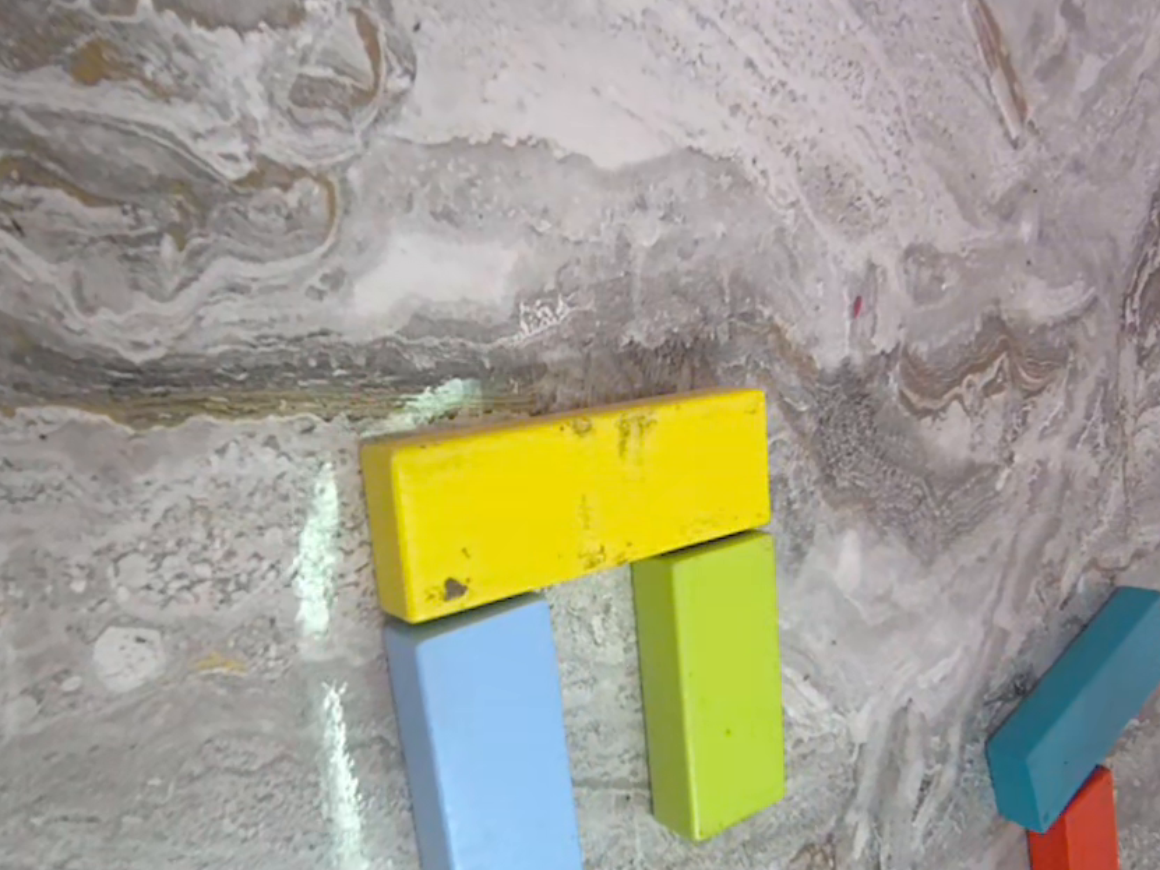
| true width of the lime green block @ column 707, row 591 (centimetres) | 3.3 |
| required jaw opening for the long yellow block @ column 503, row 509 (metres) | 0.029 |
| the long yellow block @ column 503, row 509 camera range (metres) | 0.171 |
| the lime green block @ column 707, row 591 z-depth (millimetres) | 202 |
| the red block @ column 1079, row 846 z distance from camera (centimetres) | 31.0 |
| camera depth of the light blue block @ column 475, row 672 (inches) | 6.7 |
